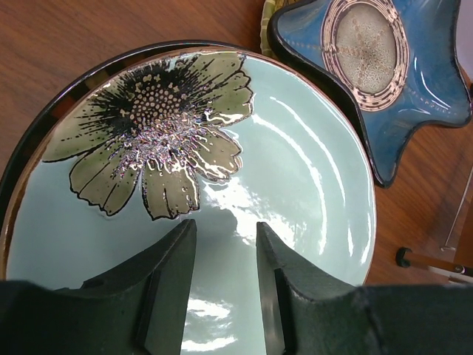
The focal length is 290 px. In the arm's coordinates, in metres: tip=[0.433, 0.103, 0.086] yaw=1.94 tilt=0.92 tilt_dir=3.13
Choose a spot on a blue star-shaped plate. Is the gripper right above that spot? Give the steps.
Blue star-shaped plate: pixel (381, 55)
Spot straight below the gripper: (217, 224)
Error right in the picture ≈ 0.166 m
Error up in the picture ≈ 0.134 m
Picture right, in the arm's axes = (cos(yaw), sin(yaw)) = (cos(1.94), sin(1.94)) = (-0.361, 0.933)
Picture up, in the arm's axes = (-sin(yaw), cos(yaw)) = (-0.933, -0.361)
Move = error right · picture right + error up · picture up = 0.166 · (-0.361, 0.933) + 0.134 · (-0.933, -0.361) = (-0.185, 0.107) m
Target = tip + move = (0.433, 0.103) + (-0.185, 0.107) = (0.248, 0.210) m
Distance to move = √((-0.185)² + 0.107²) = 0.214 m
Lined up (within 0.02 m)? 0.214 ≥ 0.02, so no
